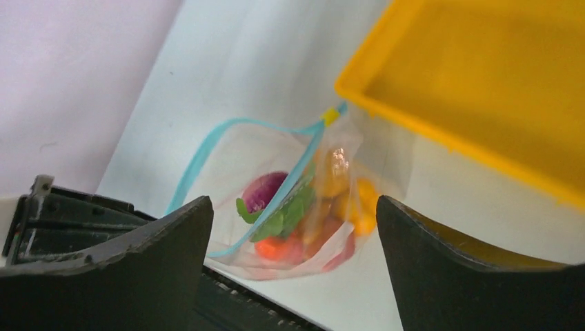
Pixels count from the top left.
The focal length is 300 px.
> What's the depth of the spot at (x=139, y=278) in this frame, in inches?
It's 3.1 in away.
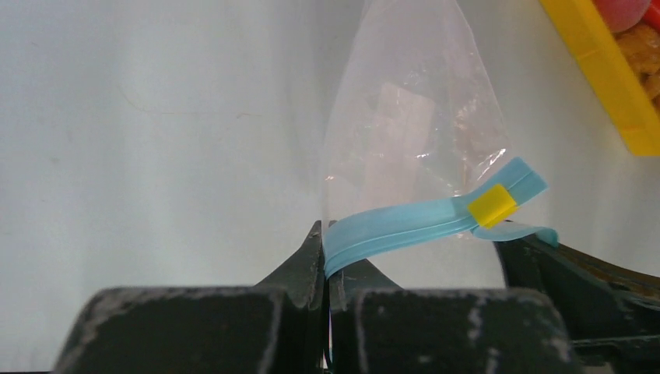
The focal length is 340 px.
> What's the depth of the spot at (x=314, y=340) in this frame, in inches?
It's 2.0 in away.
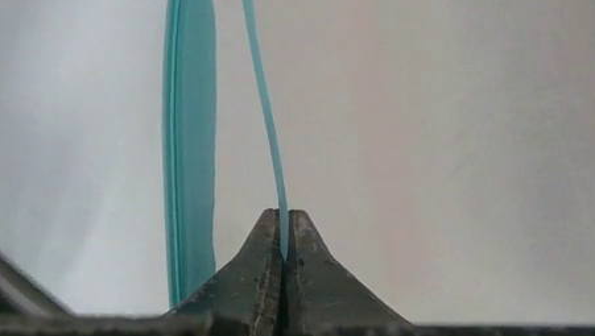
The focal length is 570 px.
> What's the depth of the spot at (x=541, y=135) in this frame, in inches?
It's 11.1 in away.
